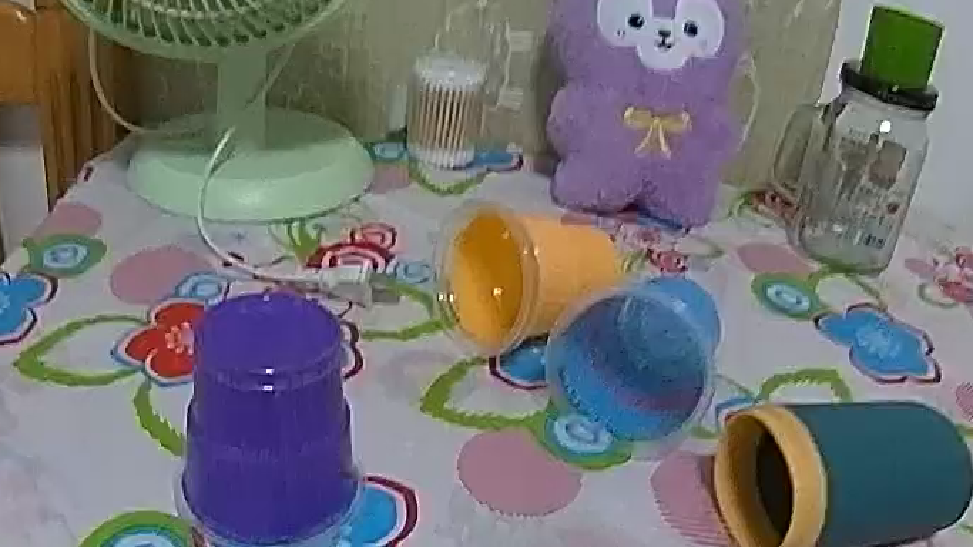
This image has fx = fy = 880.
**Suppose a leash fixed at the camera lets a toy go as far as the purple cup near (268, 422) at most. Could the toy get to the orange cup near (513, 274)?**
no

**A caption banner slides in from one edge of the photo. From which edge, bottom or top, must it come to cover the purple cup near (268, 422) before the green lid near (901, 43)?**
bottom

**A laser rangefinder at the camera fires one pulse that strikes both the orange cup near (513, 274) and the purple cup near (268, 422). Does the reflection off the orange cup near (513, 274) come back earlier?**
no

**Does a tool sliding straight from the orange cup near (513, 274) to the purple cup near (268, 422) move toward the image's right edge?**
no

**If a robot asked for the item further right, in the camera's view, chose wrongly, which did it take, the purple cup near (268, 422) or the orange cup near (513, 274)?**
the purple cup

